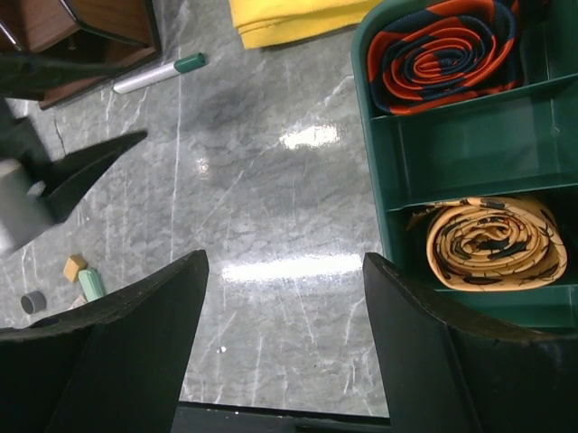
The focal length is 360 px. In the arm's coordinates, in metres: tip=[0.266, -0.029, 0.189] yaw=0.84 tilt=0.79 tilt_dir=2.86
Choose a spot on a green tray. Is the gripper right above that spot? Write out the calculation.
Green tray: pixel (508, 142)
Spot straight below the gripper: (374, 202)
Gap right in the image: about 0.098 m
Gap up in the image: about 0.052 m
Image right, in the arm's axes = (cos(yaw), sin(yaw)) = (cos(0.84), sin(0.84)) = (0.667, 0.745)
Image up, in the arm's axes = (-sin(yaw), cos(yaw)) = (-0.745, 0.667)
Move = gap right * image right + gap up * image up = 0.098 * (0.667, 0.745) + 0.052 * (-0.745, 0.667) = (0.027, 0.108) m
Target = tip + move = (0.266, -0.029) + (0.027, 0.108) = (0.293, 0.079) m
Distance to move = sqrt(0.027^2 + 0.108^2) = 0.111 m
Lined up (within 0.02 m)? 0.111 >= 0.02, so no
